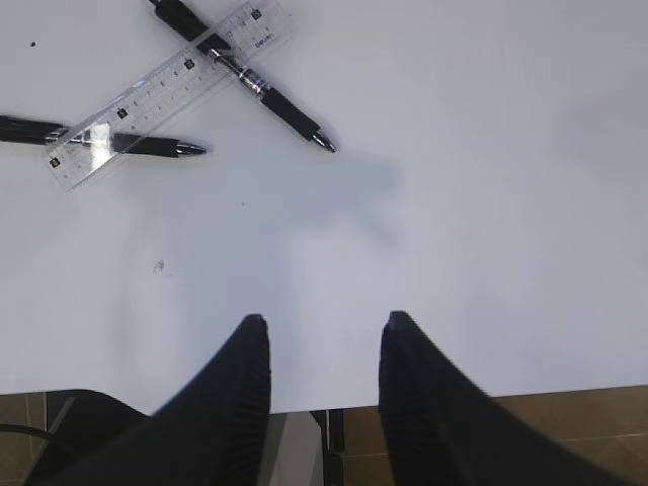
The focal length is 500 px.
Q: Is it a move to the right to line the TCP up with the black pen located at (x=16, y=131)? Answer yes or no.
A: no
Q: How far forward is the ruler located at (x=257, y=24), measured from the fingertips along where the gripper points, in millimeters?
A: 221
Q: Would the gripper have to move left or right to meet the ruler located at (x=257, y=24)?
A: left
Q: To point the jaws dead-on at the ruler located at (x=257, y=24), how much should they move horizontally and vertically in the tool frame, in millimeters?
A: left: 33 / up: 58
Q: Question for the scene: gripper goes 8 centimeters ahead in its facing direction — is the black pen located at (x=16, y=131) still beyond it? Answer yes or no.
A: yes
